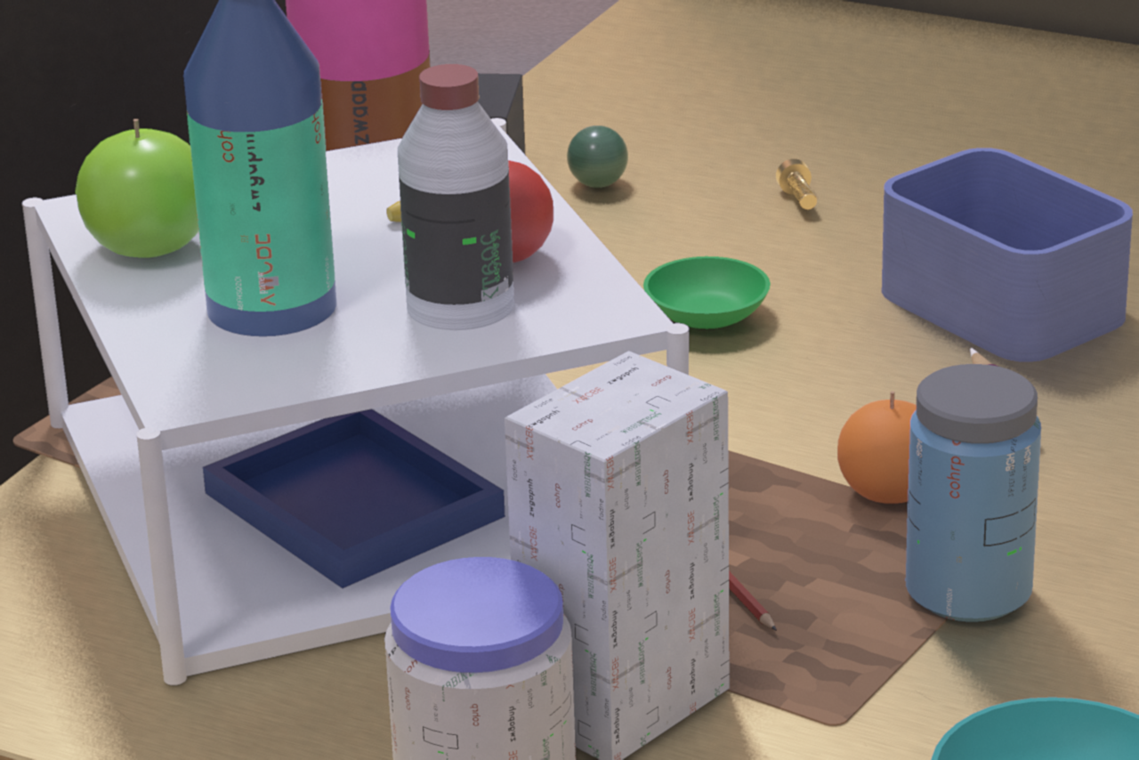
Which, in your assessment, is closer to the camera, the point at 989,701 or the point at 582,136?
the point at 989,701

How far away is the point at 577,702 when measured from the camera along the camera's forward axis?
1.471 metres

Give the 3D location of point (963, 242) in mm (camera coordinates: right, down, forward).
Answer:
(241, -84, 1829)

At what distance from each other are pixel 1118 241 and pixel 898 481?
0.275 m

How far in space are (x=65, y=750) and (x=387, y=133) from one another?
52.2 centimetres

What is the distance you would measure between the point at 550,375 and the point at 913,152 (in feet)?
1.332

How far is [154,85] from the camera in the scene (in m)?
2.290

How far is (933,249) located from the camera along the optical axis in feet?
6.081

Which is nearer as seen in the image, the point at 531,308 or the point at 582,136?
the point at 531,308

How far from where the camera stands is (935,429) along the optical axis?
1.528 metres

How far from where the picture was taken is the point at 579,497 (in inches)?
55.51

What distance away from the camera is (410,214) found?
1.547m

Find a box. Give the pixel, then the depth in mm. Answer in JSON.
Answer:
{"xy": [629, 541], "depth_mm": 1422}

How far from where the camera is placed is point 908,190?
1.902 m

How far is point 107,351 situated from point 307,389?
0.118 meters

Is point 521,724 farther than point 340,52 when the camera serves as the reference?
No

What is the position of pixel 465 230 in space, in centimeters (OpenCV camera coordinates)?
(-5.3, -7.7, 154.0)

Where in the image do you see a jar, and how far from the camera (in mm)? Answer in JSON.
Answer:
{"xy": [973, 492], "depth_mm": 1531}

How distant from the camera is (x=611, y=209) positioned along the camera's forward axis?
203.7 centimetres
